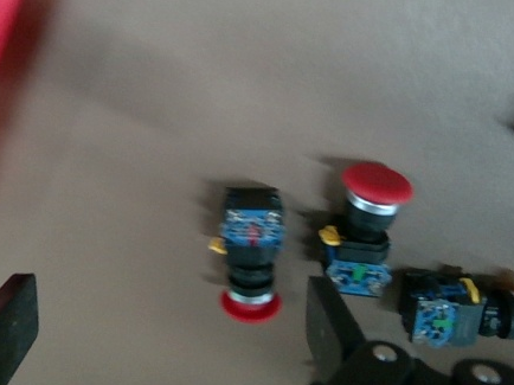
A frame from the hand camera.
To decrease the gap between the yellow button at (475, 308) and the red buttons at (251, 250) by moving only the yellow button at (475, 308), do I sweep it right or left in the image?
Left.

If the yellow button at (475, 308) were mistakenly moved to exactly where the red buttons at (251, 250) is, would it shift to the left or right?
Left.

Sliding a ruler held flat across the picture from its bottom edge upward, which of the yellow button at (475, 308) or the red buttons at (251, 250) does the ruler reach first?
The yellow button.

